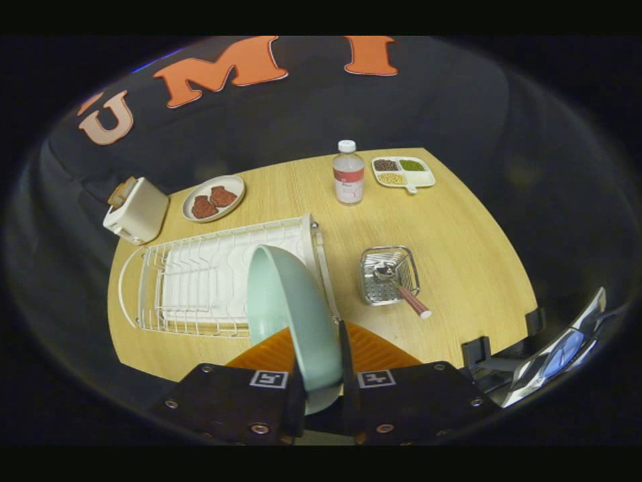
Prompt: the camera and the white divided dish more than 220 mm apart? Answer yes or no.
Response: yes

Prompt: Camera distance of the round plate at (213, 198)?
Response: 547 mm

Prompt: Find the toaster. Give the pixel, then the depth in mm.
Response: (136, 209), 431 mm

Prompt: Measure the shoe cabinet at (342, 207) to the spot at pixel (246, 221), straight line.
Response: I'd need a view that shows the shoe cabinet, and this one doesn't.

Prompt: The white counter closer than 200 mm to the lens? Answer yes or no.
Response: This photo doesn't show any white counter.

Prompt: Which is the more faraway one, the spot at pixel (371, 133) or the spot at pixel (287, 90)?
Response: the spot at pixel (371, 133)

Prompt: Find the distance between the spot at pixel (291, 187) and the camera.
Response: 559 mm

